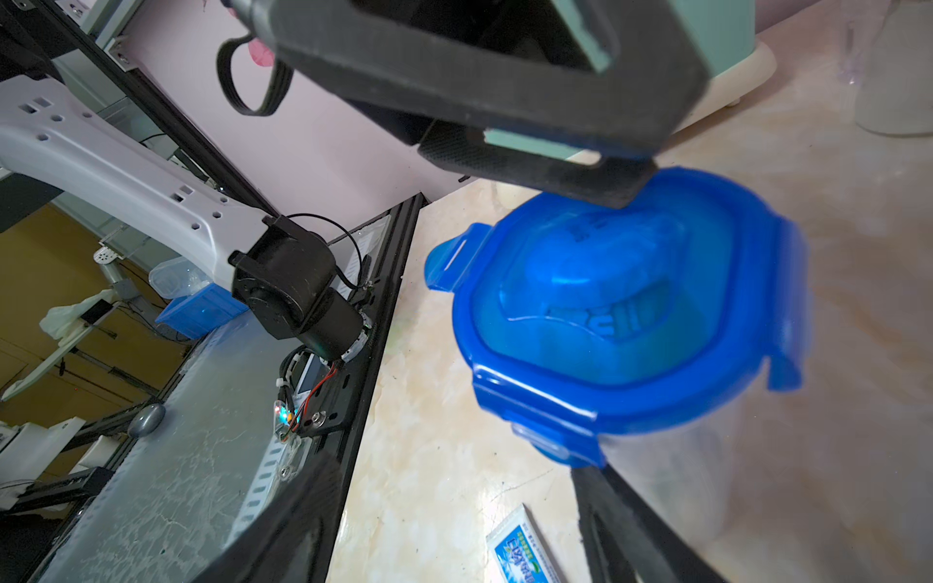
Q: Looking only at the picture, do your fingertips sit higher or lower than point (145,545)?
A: Higher
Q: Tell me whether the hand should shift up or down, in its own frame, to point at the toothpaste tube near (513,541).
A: Down
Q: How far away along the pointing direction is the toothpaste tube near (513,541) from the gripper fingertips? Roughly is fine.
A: 4 centimetres
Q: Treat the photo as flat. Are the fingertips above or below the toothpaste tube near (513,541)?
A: Above
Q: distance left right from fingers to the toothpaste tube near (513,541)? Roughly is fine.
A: Right 3 centimetres
